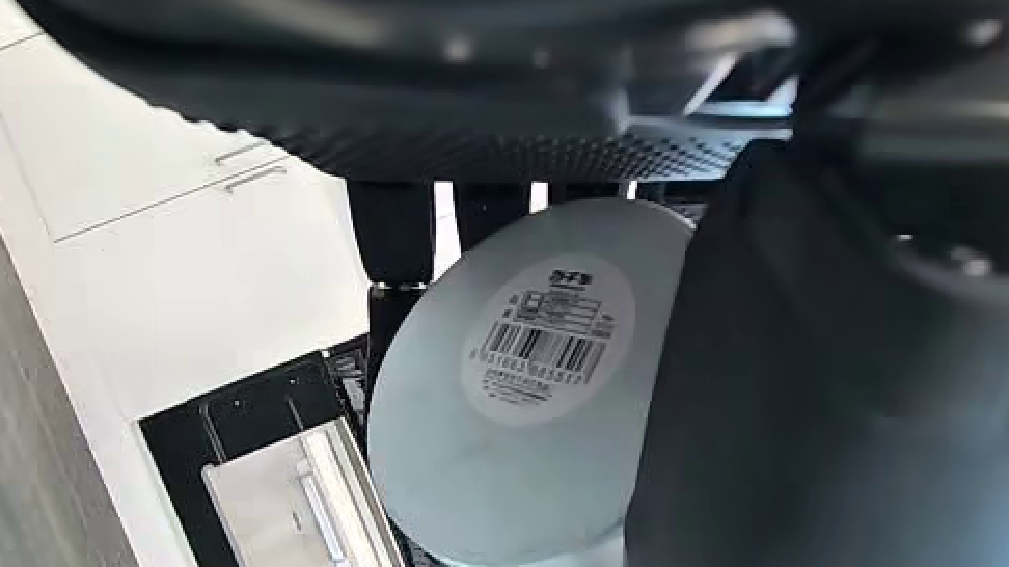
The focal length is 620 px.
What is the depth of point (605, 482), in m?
0.080
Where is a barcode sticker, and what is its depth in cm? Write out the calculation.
Pixel: (549, 343)
Endpoints: (496, 419), (602, 260)
Size in pixels = sqrt((602 - 496)^2 + (419 - 260)^2) = 191 px
Real size ≈ 3.0 cm
Distance = focal length * real size / size in pixels = 620 * 3.0 / 191 = 9.7 cm
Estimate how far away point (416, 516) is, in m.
0.094
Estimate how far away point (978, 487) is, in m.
0.041
